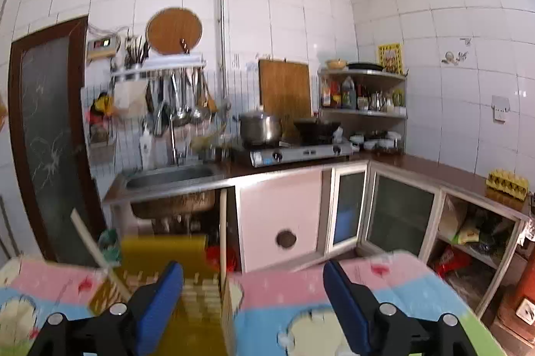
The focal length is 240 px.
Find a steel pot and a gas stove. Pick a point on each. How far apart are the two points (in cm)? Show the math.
Steel pot: pixel (258, 129), depth ≈ 125.7 cm
Gas stove: pixel (255, 156), depth ≈ 117.2 cm
Offset across the image ≈ 17.1 cm
Depth offset = 125.7 - 117.2 = 8.5 cm
Distance = sqrt(offset across the image^2 + depth offset^2) = sqrt(17.1^2 + 8.5^2) = 19.1 cm
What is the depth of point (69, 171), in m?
1.23
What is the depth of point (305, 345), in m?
0.27
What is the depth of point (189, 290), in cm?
23.4
